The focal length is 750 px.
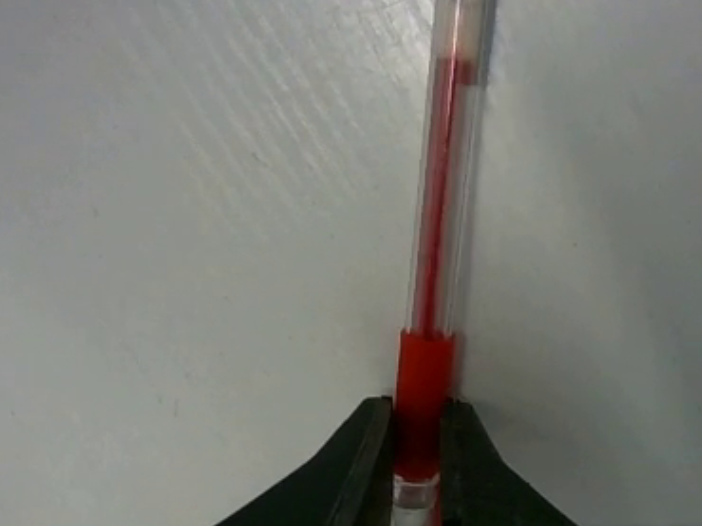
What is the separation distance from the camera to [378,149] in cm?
14.1

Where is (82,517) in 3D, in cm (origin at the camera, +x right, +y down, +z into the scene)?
(-6.4, 6.1, 18.1)

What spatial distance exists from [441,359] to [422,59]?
0.055 metres

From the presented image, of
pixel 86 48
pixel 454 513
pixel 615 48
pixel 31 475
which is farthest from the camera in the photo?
pixel 31 475

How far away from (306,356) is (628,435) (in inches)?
2.66

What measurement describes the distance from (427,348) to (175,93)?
68mm

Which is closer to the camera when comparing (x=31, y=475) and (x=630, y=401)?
(x=630, y=401)

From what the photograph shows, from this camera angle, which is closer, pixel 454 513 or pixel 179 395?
pixel 454 513

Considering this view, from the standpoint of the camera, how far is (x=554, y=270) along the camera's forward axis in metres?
0.137

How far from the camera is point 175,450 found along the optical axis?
169 mm

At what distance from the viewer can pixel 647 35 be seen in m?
0.124

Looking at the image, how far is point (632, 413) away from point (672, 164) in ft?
0.159

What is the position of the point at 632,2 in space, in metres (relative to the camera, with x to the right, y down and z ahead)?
(0.047, -0.044, 0.124)

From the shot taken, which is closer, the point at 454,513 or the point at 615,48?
the point at 454,513

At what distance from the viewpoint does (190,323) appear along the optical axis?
16.1cm

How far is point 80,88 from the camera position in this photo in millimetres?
155

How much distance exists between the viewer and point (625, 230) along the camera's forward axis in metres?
0.132

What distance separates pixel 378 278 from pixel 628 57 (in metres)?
0.061

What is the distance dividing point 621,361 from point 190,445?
95mm

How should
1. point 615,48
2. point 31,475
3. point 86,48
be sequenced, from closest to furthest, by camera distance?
point 615,48, point 86,48, point 31,475

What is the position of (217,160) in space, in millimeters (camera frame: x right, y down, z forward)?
(-25, -19, 150)

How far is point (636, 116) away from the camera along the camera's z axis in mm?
127

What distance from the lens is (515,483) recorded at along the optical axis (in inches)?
3.70
